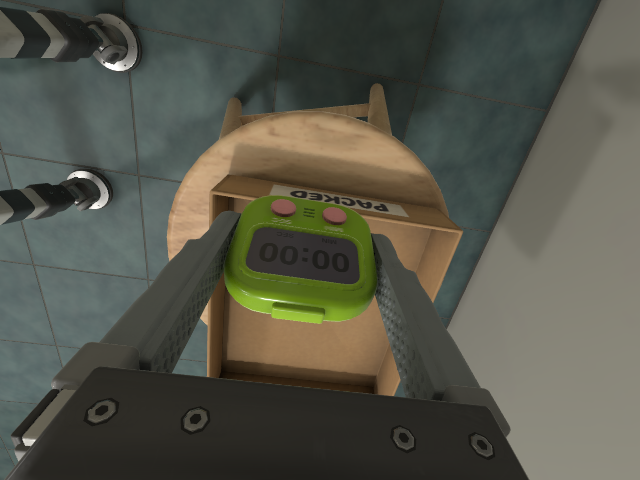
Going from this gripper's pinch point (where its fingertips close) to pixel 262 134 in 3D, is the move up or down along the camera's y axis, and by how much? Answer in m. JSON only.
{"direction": "up", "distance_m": 0.086}

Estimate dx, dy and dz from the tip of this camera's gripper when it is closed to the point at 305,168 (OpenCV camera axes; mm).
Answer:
(-4, -61, 96)

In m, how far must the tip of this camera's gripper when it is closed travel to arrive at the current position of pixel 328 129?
0.122

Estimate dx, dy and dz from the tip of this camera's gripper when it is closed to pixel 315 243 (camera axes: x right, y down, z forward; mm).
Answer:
(6, 4, -23)

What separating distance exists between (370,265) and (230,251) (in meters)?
0.065

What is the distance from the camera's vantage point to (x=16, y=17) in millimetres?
396

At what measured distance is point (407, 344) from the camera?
0.324ft

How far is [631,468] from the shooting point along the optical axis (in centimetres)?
42.3

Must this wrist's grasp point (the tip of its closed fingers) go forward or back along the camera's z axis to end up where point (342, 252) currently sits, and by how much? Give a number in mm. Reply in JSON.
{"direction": "back", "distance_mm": 25}

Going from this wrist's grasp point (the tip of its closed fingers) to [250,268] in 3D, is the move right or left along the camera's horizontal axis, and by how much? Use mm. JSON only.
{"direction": "left", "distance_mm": 21}

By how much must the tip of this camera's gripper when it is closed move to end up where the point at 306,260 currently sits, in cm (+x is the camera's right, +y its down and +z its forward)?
(0.2, 1.1, -3.3)

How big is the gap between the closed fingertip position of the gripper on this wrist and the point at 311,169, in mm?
114

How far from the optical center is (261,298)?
4.72 inches

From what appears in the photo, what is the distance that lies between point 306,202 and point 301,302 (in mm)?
67

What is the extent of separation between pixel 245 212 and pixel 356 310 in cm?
7.5

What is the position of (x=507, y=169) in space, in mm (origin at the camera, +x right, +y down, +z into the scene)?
(453, -170, 719)

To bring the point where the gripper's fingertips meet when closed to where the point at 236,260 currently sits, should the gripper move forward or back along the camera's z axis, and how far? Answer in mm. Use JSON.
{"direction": "back", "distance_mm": 39}

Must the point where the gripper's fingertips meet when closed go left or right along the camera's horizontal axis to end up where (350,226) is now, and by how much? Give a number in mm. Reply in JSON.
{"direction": "right", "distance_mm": 25}

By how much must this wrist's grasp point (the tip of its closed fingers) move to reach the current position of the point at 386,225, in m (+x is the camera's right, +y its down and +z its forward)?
(0.072, -0.012, 0.117)

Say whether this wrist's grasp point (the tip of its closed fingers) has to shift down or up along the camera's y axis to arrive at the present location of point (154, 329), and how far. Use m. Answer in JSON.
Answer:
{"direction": "down", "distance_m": 0.026}
